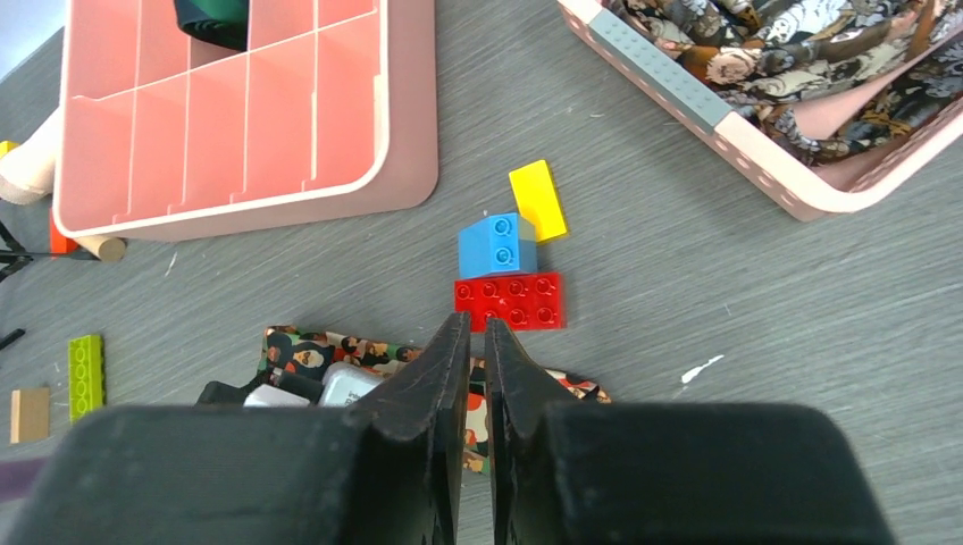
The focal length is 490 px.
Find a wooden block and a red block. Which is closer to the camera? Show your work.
Wooden block: at (28, 400), depth ~ 47.9 cm
Red block: at (522, 298), depth ~ 27.9 cm
Comparison: 27.9 < 47.9
Closer: red block
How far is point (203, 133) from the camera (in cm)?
37.0
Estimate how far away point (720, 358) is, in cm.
27.4
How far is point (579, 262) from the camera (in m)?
0.309
